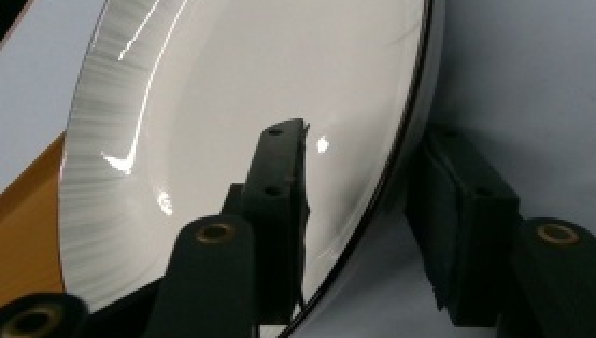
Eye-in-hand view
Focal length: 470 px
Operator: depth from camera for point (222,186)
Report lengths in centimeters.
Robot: 16.6 centimeters.
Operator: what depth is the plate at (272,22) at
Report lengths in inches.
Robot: 6.3 inches.
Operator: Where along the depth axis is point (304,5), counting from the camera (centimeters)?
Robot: 14.6 centimeters.
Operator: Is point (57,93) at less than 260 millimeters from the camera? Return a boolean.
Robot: False
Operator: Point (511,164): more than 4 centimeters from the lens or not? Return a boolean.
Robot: True
